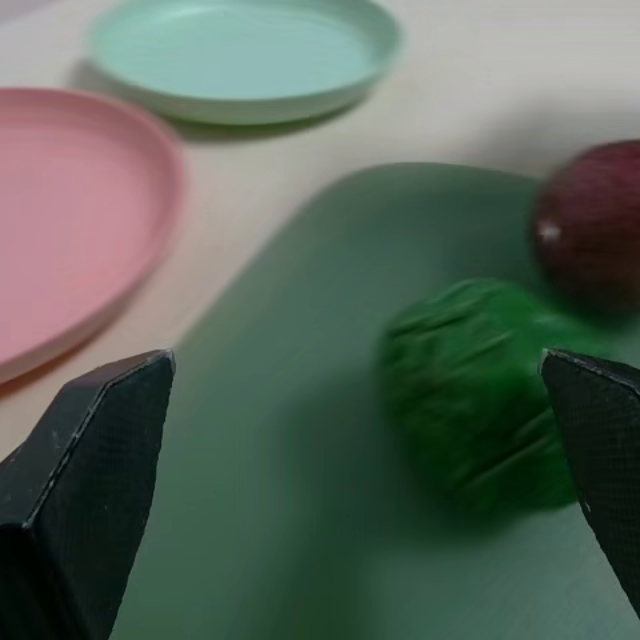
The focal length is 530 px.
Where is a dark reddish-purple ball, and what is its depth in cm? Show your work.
Location: (634, 226)
Endpoints: (630, 142), (638, 311)
Size in pixels = √((638 − 630)² + (311 − 142)²) = 169 px
True size ≈ 5.6 cm
Depth = focal length × true size / size in pixels = 530 × 5.6 / 169 = 17.6 cm
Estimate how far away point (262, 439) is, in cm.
15.6
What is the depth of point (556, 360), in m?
0.10
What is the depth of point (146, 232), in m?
0.23
